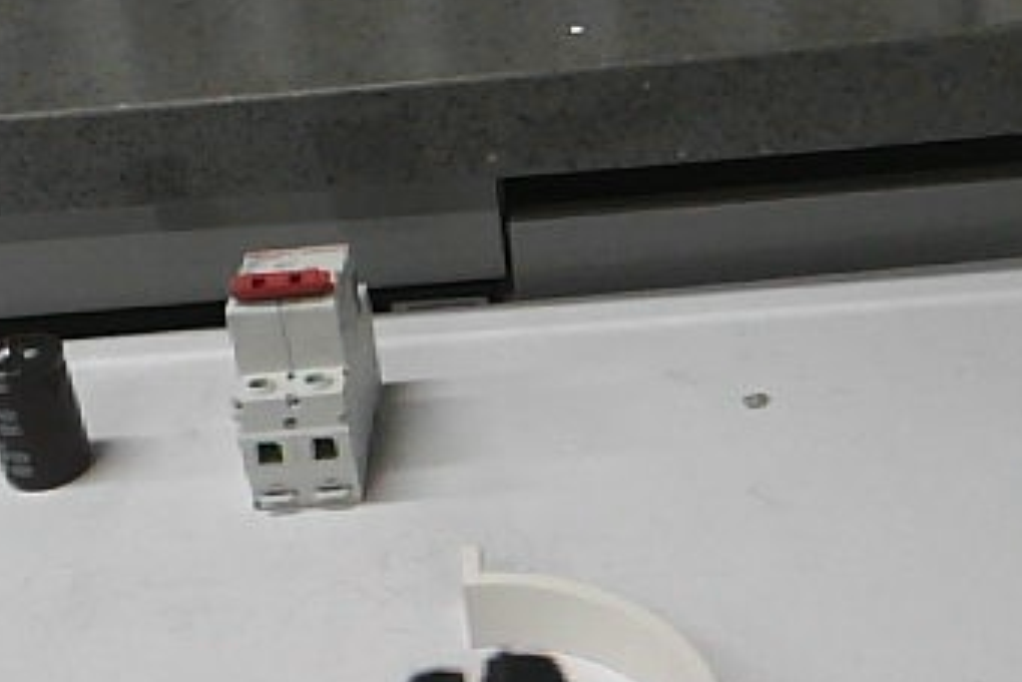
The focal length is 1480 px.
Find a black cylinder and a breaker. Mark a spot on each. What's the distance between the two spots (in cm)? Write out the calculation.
Black cylinder: at (22, 380), depth ≈ 48.5 cm
Breaker: at (296, 301), depth ≈ 45.7 cm
Offset across the image ≈ 9.6 cm
Depth offset = 48.5 - 45.7 = 2.8 cm
Total distance = √(offset across the image² + depth offset²) = √(9.6² + 2.8²) = 10.0 cm
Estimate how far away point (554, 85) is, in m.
0.531
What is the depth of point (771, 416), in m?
0.493
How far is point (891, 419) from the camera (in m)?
0.483
